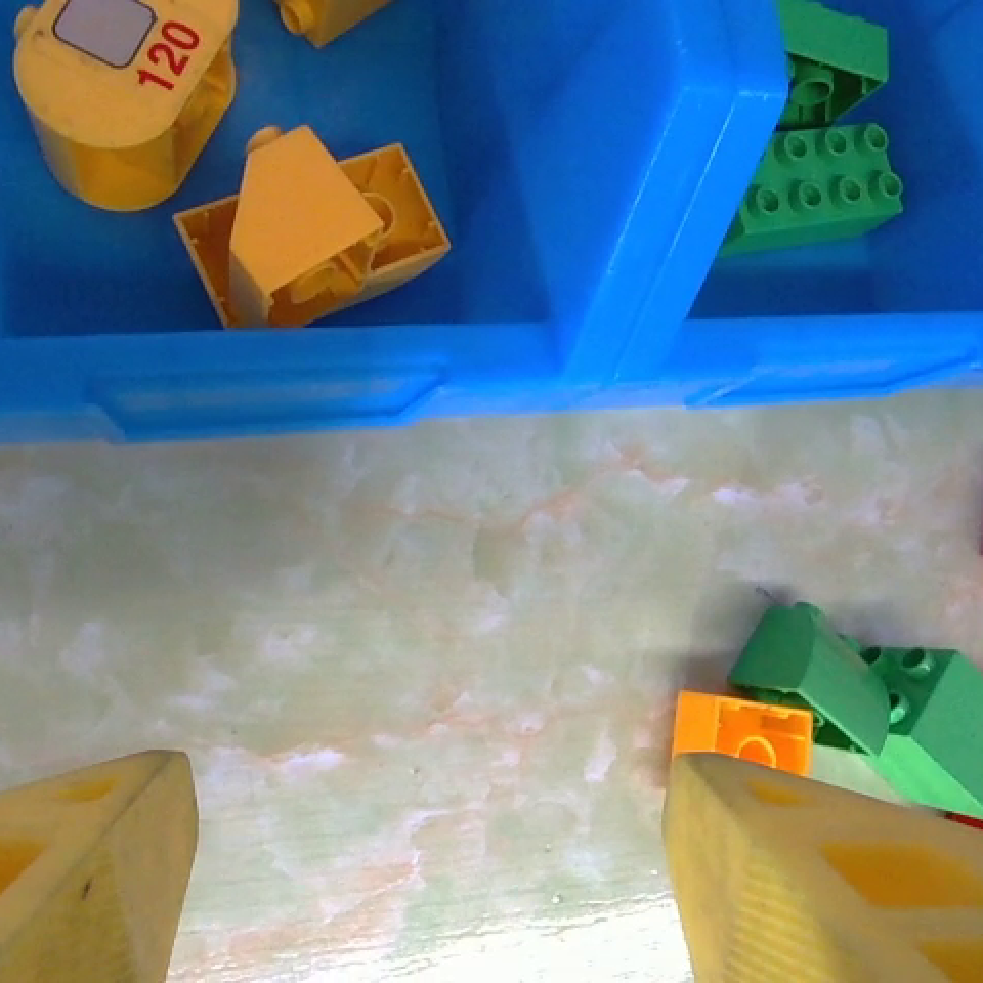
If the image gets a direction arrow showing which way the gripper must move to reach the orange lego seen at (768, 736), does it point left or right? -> right
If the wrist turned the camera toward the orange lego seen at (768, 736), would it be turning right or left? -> right
